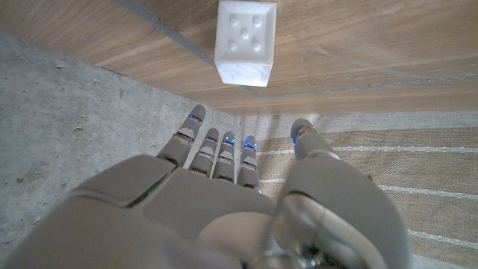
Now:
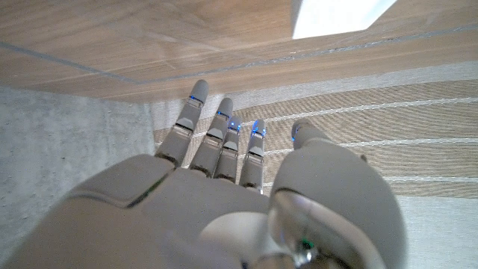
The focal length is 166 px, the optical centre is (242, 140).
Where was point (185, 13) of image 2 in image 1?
[389, 28]
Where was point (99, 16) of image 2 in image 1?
[304, 34]
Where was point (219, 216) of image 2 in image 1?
moved
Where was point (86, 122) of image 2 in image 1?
[202, 126]
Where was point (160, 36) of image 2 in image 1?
[333, 52]
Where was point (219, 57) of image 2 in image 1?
[364, 75]
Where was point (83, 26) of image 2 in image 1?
[279, 44]
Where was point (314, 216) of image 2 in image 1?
moved
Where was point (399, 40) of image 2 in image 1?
out of view
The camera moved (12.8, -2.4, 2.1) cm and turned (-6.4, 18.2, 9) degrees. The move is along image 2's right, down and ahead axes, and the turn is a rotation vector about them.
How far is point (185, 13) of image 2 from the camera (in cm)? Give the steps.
Match in image 1: (389, 28)
Lens distortion: small, but non-square pixels can throw off triangulation
Estimated depth ≈ 16.7 cm
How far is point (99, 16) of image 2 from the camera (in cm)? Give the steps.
Match in image 1: (304, 34)
Lens distortion: small, but non-square pixels can throw off triangulation
Estimated depth ≈ 15.9 cm
